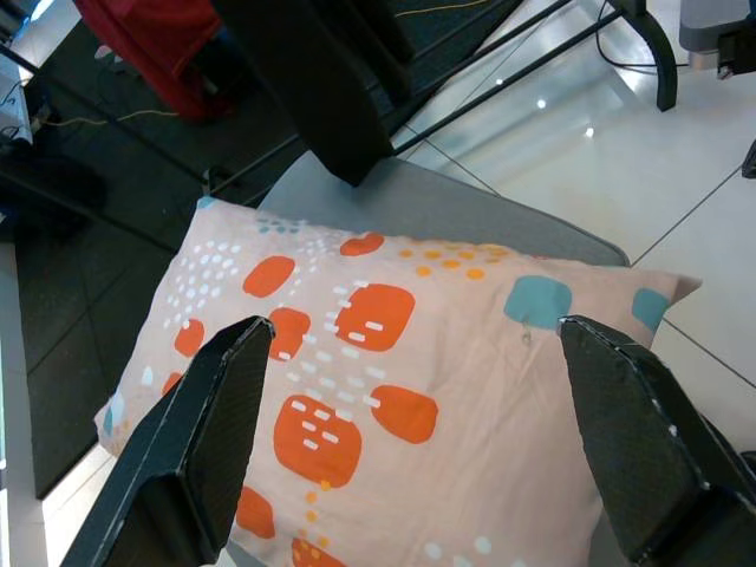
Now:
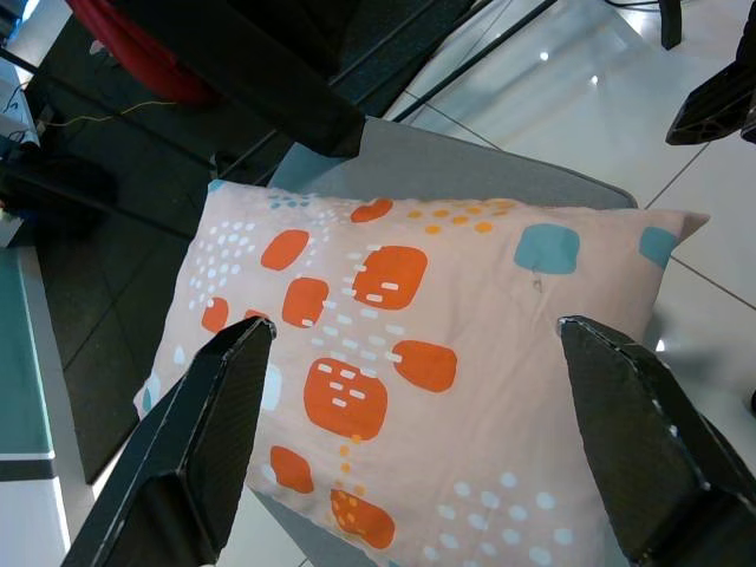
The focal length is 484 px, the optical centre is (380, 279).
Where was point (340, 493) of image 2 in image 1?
[303, 542]
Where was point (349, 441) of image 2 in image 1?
[317, 487]
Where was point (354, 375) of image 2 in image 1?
[329, 416]
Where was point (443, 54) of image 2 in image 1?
[445, 94]
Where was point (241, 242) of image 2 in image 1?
[225, 264]
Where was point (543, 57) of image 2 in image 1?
[540, 105]
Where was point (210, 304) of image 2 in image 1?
[186, 325]
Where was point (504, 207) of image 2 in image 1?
[498, 254]
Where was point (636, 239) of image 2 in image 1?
[628, 299]
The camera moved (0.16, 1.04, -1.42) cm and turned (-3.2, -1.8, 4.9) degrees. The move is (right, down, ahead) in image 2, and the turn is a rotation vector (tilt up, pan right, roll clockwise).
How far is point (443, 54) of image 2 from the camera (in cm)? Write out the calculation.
Match in image 1: (445, 94)
Lens distortion: small
With the camera's turn undone = (445, 94) rotated by (3.2, 1.8, -4.9) degrees = (445, 56)
Shift in x = 445 - 443 = 2 px, too small to triangulate
Depth: about 122.4 cm
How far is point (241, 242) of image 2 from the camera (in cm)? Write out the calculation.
Match in image 1: (225, 264)
Lens distortion: small
With the camera's turn undone = (225, 264) rotated by (3.2, 1.8, -4.9) degrees = (239, 250)
Shift in y = 250 - 242 = 8 px, too small to triangulate
Depth: about 56.6 cm
